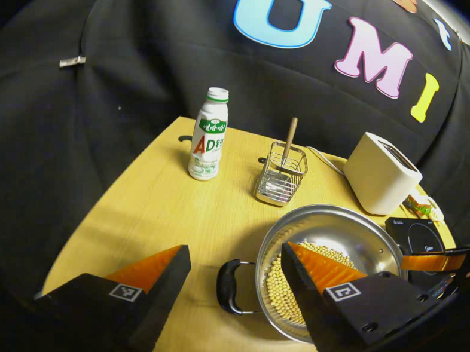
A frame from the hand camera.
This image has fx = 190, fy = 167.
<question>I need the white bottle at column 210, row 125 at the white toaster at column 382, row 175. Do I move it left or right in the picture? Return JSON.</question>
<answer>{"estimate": "right"}</answer>
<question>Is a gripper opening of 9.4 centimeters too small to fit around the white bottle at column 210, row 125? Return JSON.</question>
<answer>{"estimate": false}</answer>
